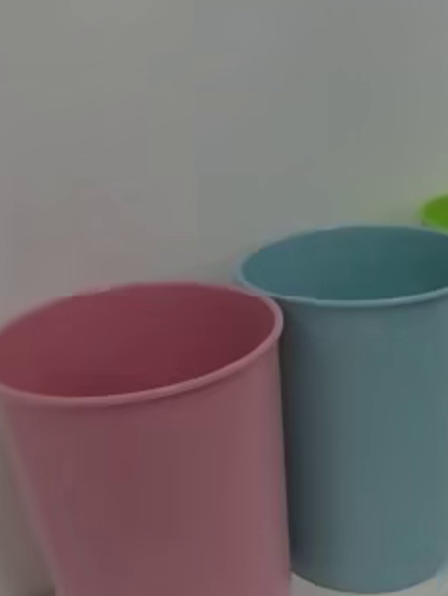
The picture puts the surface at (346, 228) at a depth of 56.9cm.
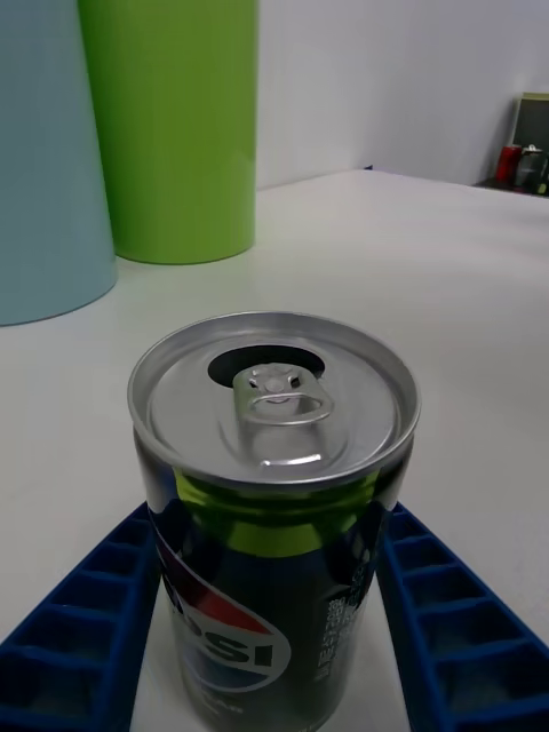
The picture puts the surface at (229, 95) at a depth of 35.9cm.
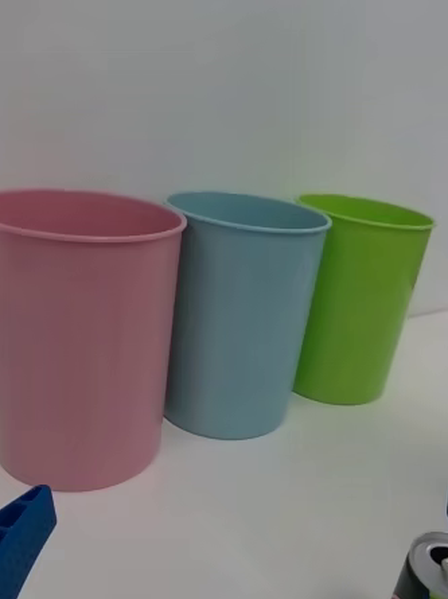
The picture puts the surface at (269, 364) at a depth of 52.0cm.
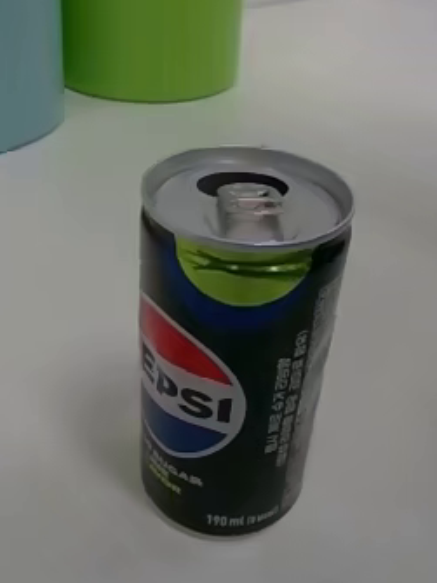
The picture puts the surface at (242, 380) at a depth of 16.9cm.
